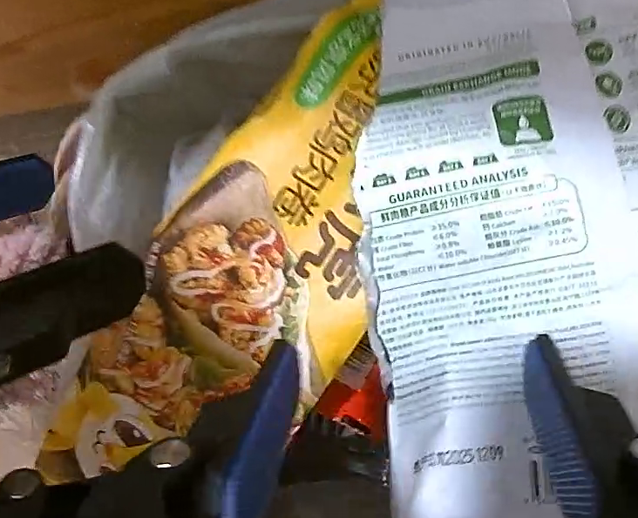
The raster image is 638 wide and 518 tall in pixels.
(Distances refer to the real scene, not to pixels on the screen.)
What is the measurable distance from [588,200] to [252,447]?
98 mm

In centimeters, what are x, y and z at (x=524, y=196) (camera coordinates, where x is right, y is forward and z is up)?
(5.2, 12.8, 1.6)

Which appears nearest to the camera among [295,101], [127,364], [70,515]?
[70,515]

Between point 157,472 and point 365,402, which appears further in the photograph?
point 365,402

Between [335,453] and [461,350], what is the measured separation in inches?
2.94

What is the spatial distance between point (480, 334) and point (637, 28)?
0.097 m

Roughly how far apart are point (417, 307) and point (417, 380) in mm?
20

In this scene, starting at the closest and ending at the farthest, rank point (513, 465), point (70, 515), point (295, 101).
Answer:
point (70, 515) → point (513, 465) → point (295, 101)

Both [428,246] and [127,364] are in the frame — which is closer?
[428,246]

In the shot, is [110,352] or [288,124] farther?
[110,352]

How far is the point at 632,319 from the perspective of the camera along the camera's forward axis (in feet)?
0.385

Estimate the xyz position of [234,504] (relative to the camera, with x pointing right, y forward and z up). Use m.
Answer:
(-0.015, 0.078, -0.039)

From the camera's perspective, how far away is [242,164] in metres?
0.164

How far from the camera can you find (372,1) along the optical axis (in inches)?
5.87

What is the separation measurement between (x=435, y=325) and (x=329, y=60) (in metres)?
0.083

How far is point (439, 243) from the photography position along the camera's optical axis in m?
0.137

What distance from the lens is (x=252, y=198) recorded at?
16.3 cm

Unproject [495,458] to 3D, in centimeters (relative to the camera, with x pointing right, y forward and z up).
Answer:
(4.4, 12.9, -5.3)

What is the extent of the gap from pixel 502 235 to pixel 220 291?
0.088 meters

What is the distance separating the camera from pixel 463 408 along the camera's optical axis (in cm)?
13.3

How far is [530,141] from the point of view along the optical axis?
128mm

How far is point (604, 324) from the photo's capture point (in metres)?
0.120

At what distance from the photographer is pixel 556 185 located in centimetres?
12.5
